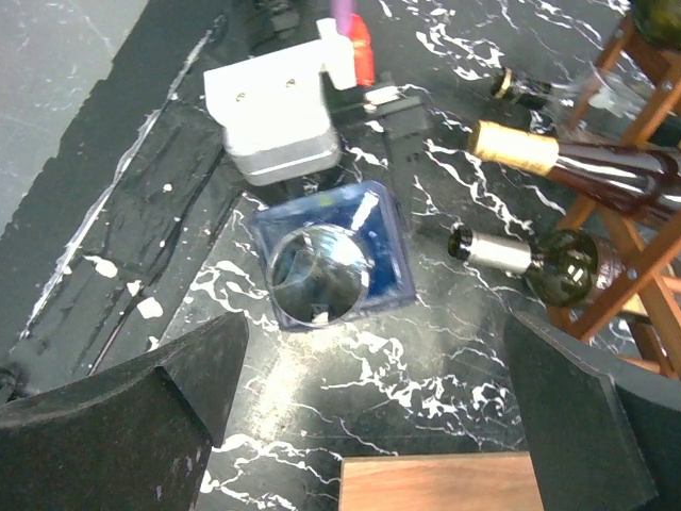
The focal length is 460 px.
Q: If this photo were flipped top-to-bottom, on which side would the wine bottle at <569, 265> appear, right or left?
A: right
Q: The gold foil cap at <500, 144> should sit in the middle of the final image. Adding canvas is not allowed, only trimming: which side, left or right?
A: left
